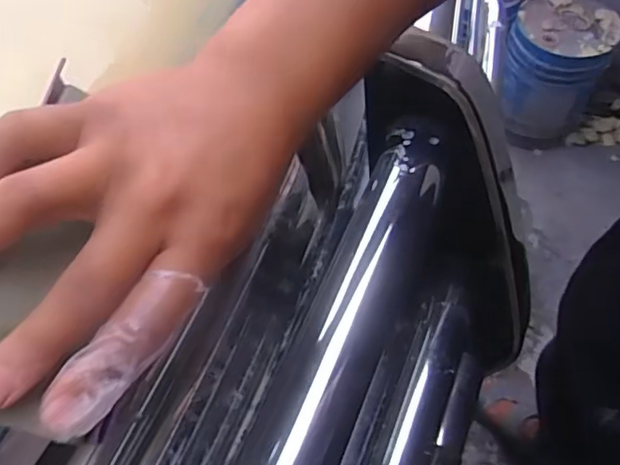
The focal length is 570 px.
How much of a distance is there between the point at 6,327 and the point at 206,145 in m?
0.098

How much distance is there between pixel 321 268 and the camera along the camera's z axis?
56.3 cm

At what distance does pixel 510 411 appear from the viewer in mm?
1218

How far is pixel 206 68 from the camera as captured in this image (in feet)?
0.766

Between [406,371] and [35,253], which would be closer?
[35,253]

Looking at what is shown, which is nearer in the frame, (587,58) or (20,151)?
(20,151)

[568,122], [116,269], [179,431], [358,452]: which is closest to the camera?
[116,269]

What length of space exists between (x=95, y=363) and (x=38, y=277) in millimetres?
43

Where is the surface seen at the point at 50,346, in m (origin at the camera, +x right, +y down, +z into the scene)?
(-0.091, 0.040, 0.200)

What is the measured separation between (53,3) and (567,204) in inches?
59.22

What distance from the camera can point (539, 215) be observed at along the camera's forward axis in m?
1.517

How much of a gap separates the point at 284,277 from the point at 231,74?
278mm

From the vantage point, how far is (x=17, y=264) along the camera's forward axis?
209 millimetres

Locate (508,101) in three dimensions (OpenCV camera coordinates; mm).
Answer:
(519, -344, 1478)

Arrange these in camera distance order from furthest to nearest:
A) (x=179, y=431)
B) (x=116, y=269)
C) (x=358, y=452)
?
(x=358, y=452)
(x=179, y=431)
(x=116, y=269)

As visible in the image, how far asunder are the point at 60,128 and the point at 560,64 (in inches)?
57.38

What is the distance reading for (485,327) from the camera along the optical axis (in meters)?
0.658

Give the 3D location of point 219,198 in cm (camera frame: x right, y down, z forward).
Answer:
(-3.4, -1.3, 21.4)

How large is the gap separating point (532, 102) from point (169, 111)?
1.447 meters

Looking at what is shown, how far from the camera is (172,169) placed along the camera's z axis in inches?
8.18

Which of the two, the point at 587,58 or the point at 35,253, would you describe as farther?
the point at 587,58

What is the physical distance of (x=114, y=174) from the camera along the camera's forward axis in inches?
8.00

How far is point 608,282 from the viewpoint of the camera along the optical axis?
393 millimetres
